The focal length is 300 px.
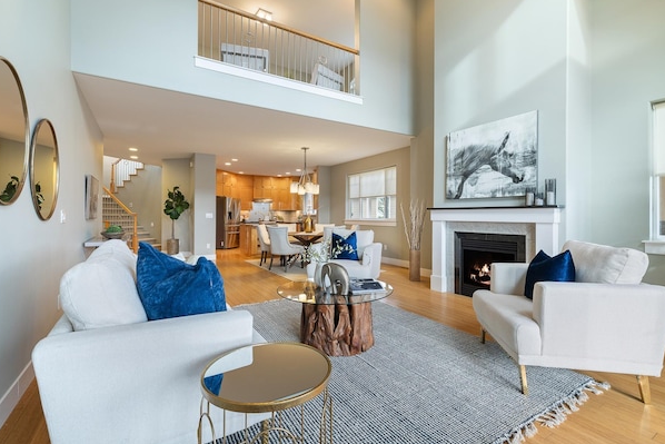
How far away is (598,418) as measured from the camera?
1.69 m

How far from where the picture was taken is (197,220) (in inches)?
282

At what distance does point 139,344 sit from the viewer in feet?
3.82

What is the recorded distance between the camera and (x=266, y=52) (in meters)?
4.73

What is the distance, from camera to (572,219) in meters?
3.41

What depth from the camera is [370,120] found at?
17.0 ft

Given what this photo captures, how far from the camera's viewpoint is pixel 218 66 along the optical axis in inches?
154

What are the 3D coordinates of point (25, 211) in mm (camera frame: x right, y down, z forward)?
(-2058, -67, 1993)

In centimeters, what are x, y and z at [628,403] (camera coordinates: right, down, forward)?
(180, 110, 184)

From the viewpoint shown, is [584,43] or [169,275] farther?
[584,43]

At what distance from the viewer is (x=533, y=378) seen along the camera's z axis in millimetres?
2097

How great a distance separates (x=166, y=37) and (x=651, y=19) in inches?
213

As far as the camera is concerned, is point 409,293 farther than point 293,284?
Yes

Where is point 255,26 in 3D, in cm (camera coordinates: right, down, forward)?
(-157, -396, 606)

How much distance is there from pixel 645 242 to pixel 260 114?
486 cm

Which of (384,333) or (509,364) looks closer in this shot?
(509,364)

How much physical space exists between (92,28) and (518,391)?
5148 millimetres

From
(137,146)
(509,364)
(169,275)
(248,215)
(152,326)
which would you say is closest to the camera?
(152,326)

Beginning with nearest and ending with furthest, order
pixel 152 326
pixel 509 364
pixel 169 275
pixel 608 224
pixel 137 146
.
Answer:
pixel 152 326
pixel 169 275
pixel 509 364
pixel 608 224
pixel 137 146

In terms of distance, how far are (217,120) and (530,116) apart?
14.3ft

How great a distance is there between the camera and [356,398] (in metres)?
1.84

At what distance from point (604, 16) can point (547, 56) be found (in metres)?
0.92

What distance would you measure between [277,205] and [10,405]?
33.4ft
